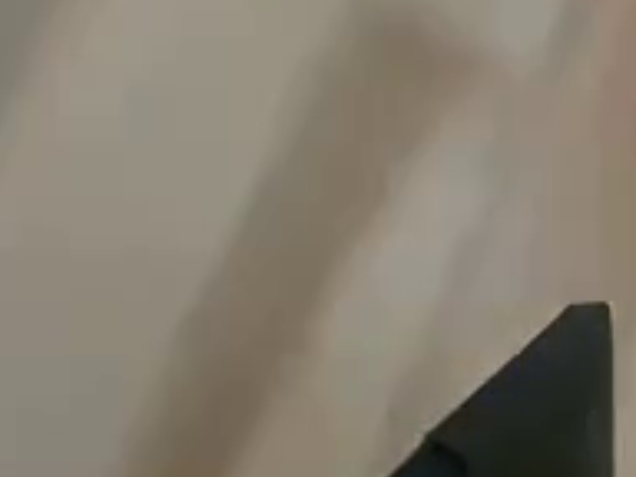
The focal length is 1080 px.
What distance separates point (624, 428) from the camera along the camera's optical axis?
227 millimetres

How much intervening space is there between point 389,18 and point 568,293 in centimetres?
7.1

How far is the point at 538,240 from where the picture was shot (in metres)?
0.23

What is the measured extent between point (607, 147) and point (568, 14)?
0.03 m

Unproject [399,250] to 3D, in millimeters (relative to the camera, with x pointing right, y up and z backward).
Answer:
(18, -2, -230)

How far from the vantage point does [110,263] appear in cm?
22.9

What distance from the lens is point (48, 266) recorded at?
22.8 cm

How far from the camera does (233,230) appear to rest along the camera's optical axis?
0.23m

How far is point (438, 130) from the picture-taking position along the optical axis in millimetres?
233

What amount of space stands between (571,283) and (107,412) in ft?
0.31

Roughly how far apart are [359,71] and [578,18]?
51 millimetres

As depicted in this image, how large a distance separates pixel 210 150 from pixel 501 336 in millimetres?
71

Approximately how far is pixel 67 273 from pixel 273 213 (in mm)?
40

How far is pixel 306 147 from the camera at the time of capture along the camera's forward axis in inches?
9.12

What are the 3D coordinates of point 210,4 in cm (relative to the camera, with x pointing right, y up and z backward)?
(-2.1, 4.9, -23.4)

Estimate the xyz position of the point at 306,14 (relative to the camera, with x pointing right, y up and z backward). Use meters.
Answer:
(-0.002, 0.048, -0.235)

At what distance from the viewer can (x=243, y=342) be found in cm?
22.7

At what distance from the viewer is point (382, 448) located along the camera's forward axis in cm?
22.6
